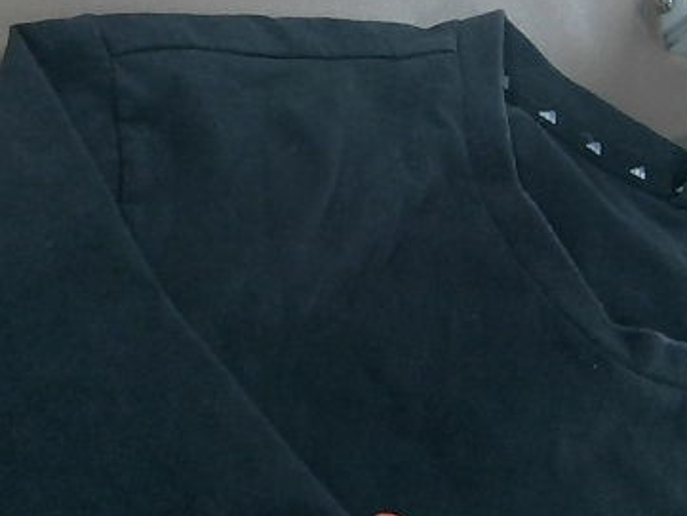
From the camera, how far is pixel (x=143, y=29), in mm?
257
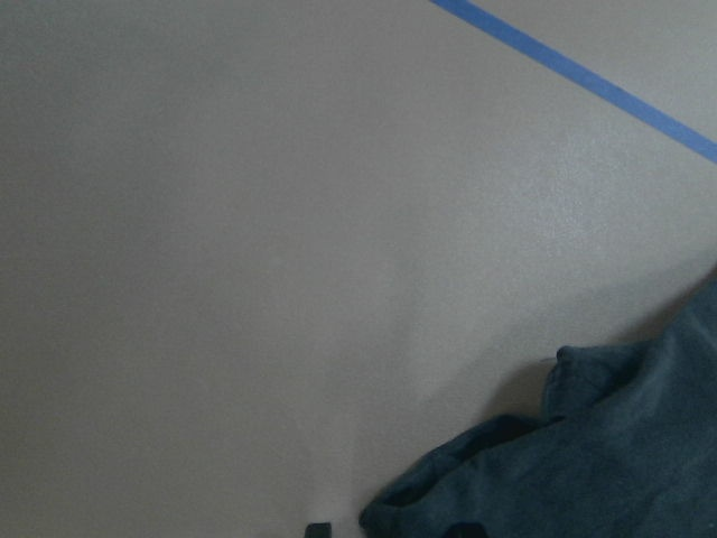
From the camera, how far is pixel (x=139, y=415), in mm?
162
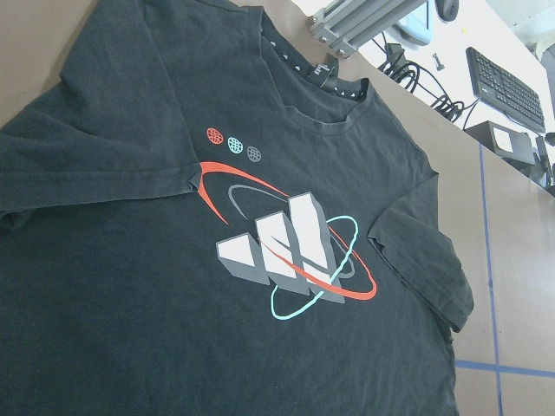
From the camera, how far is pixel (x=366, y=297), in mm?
474
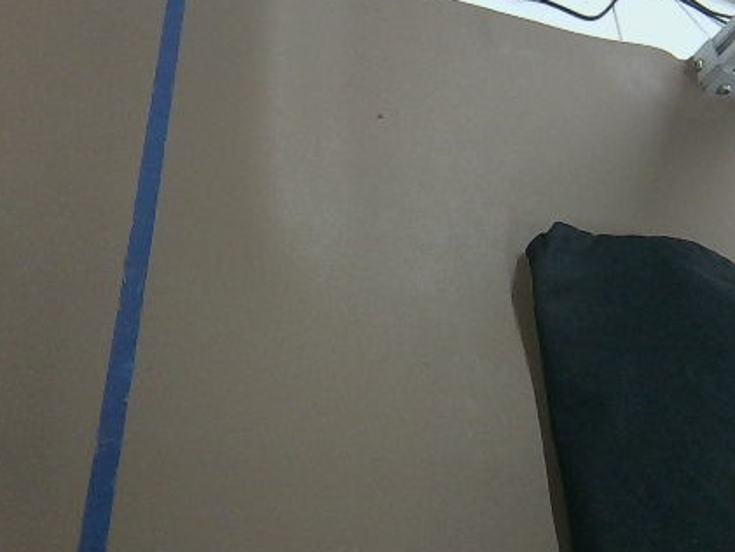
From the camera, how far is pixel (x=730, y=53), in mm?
550
